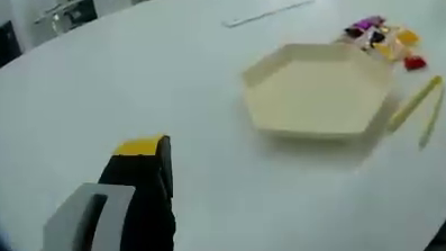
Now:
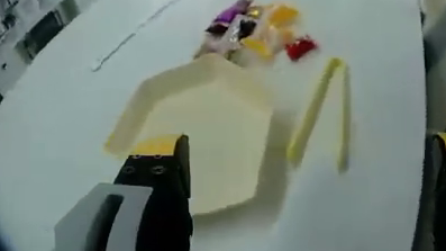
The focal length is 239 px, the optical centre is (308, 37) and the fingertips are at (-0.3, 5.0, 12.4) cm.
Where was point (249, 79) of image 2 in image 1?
[378, 67]
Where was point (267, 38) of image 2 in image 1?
[393, 48]
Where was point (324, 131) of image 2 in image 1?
[416, 118]
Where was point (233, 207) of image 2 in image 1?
[340, 138]
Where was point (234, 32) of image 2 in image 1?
[368, 37]
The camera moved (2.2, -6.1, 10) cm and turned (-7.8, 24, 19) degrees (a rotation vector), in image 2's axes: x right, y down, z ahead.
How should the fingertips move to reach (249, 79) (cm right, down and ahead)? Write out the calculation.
Same point in image 1: (378, 67)
Lens distortion: small
With the camera's turn undone = (378, 67) rotated by (7.8, -24, -19) degrees = (278, 27)
Parallax in y = 27 - 79 = -52 px
Pixels from centre = 27 - 37 = -10 px
Depth = (focal length * move down - pixels from centre * move ahead) / parallax = (239 * (-6.1) - (-10) * 10) / (-52) = (-1457.9 - (-100)) / (-52) = -1357.9 / (-52) = 26.1 cm
Right of the camera ≈ -6.7 cm
Down from the camera ≈ 4.8 cm
Offset = (right, down, depth) - fingertips = (-6.7, 4.8, 26.1) - (-0.3, 5.0, 12.4) = (-6.4, -0.2, 13.7) cm
Between the fingers? no
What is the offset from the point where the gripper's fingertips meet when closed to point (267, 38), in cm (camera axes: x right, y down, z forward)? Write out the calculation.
Same point in image 1: (393, 48)
Lens distortion: small
With the camera's turn undone = (393, 48) rotated by (7.8, -24, -19) degrees = (285, 5)
Parallax in y = 5 - 38 = -33 px
Pixels from centre = 5 - 37 = -32 px
Depth = (focal length * move down - pixels from centre * move ahead) / parallax = (239 * (-6.1) - (-32) * 10) / (-33) = (-1457.9 - (-320)) / (-33) = -1137.9 / (-33) = 34.5 cm
Right of the camera = (x - centre x) * depth / focal length = (267 - 308) * 34.5 / 239 = -5.9 cm
Down from the camera = (y - centre y) * depth / focal length = (38 - 37) * 34.5 / 239 = 0.1 cm
Offset = (right, down, depth) - fingertips = (-5.9, 0.1, 34.5) - (-0.3, 5.0, 12.4) = (-5.6, -4.9, 22.1) cm
Between the fingers? no
